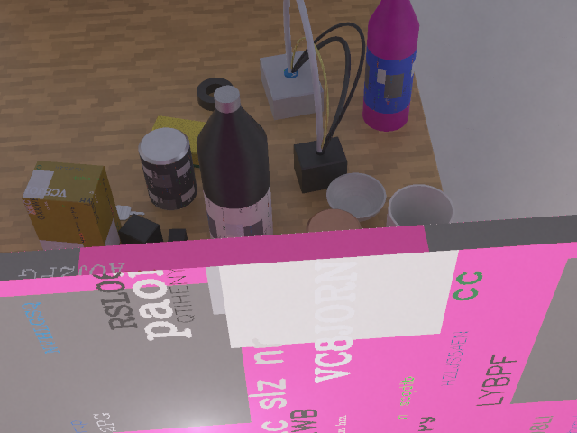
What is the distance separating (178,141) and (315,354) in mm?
695

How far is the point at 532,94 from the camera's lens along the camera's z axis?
2616 millimetres

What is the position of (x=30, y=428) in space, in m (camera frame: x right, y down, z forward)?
(-0.192, 0.158, 0.621)

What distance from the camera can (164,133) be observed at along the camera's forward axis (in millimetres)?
1215

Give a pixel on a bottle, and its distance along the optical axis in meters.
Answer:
(234,170), 1.007 meters

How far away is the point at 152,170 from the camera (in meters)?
1.19

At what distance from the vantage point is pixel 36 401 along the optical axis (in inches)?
23.19

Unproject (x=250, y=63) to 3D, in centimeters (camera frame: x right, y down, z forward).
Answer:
(-6.8, -27.0, 147.4)

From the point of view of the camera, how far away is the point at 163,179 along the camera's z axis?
3.953 feet

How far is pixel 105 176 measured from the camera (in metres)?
1.12

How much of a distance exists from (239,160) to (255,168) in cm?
2.8

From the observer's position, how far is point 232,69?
1464 mm

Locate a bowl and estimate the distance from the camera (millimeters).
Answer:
[357,195], 1270 millimeters

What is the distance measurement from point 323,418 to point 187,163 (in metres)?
0.64

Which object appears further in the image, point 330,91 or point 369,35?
point 330,91

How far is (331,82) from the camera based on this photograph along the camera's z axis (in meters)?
1.44

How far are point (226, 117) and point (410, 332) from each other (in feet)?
1.62

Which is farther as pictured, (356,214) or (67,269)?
(356,214)

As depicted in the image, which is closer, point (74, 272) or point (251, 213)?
point (74, 272)
